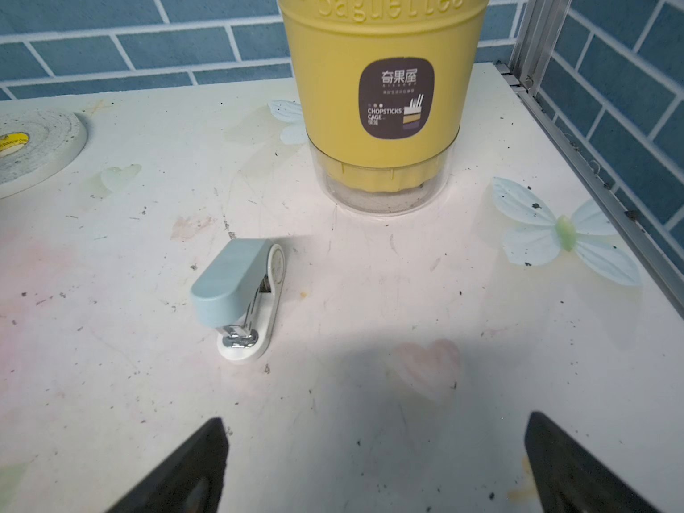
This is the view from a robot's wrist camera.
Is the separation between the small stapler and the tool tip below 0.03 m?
Nope.
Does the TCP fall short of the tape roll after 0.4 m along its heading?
Nope.
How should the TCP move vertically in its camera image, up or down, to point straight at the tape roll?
From the wrist cam's viewpoint, getting the tool on the tape roll means going up.
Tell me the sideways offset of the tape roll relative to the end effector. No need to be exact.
The left/right displacement of the tape roll relative to the tool tip is 0.32 m left.
